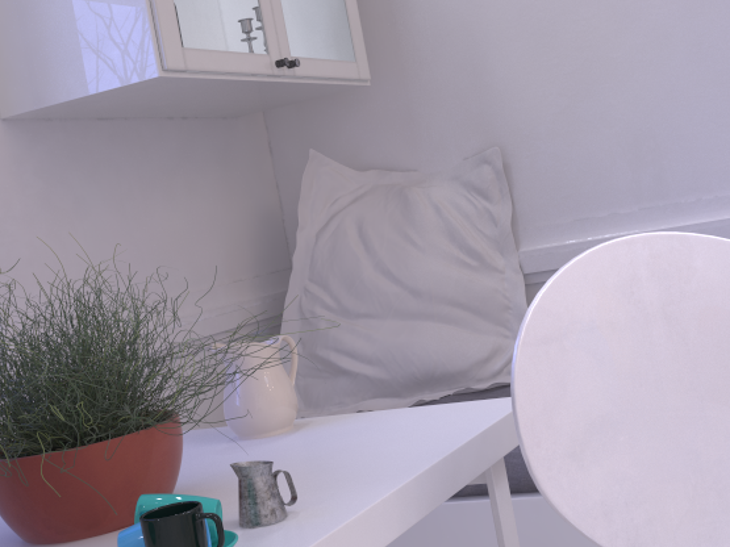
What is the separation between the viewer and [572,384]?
130 cm

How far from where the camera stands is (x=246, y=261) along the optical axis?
2924 millimetres

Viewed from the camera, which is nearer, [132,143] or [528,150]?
[132,143]

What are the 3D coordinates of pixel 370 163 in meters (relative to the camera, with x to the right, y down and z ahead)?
(0.01, -0.28, 2.96)

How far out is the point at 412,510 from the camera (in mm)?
1332

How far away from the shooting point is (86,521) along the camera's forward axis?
4.42 feet

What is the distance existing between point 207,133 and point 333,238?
1.33ft

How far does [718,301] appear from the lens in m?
1.38

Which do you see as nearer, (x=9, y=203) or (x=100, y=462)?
(x=100, y=462)

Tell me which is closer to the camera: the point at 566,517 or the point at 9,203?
the point at 566,517

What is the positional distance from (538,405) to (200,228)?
164 centimetres

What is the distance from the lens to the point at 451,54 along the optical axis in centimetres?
282

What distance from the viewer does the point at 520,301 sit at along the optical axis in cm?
275

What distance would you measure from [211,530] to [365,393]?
1551mm

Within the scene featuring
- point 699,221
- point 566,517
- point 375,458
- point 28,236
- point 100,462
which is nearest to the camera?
point 566,517

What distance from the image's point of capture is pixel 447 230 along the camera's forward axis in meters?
2.78

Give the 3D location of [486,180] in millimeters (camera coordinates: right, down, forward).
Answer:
(292, -223, 2790)

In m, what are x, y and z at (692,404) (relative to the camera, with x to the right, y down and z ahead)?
(0.39, 0.15, 1.37)

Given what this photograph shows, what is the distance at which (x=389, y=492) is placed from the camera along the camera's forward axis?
130cm

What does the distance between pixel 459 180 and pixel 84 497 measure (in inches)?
65.7

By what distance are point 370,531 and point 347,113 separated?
1.86 metres

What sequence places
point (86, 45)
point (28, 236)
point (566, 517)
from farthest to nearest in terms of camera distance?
1. point (28, 236)
2. point (86, 45)
3. point (566, 517)

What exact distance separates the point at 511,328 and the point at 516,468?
0.71 meters
